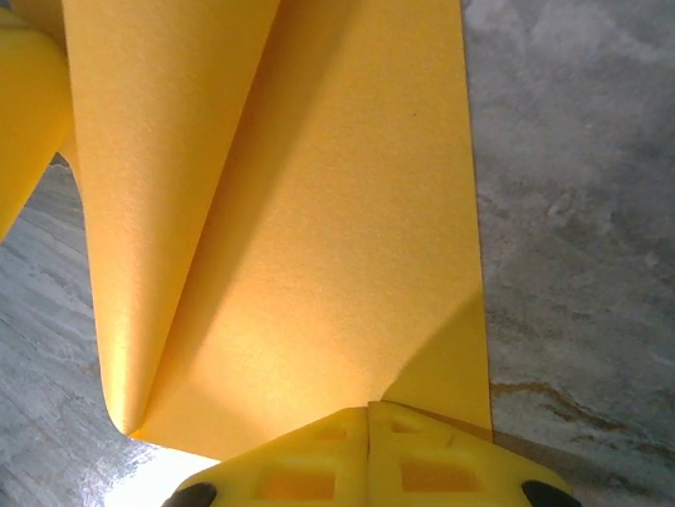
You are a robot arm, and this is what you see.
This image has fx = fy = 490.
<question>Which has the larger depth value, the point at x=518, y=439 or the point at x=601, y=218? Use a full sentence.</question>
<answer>Comparing the point at x=518, y=439 with the point at x=601, y=218, the object at greater depth is the point at x=518, y=439.</answer>
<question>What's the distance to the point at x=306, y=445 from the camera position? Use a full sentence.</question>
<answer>The point at x=306, y=445 has a depth from the camera of 3.0 inches.</answer>
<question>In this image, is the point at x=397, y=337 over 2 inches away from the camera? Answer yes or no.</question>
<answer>Yes</answer>
